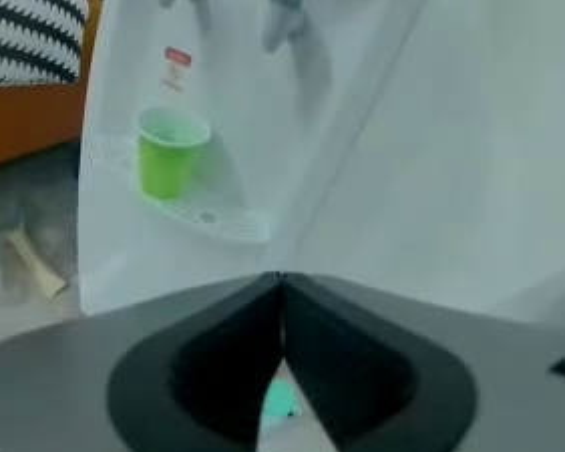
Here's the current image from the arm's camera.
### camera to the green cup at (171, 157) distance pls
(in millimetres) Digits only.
254

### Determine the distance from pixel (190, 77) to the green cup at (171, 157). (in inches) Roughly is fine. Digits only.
4

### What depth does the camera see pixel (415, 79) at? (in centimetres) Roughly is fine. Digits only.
45

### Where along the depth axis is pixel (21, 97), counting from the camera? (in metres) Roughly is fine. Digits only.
0.49

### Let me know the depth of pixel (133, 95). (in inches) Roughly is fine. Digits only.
12

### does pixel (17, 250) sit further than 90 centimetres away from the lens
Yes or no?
No.

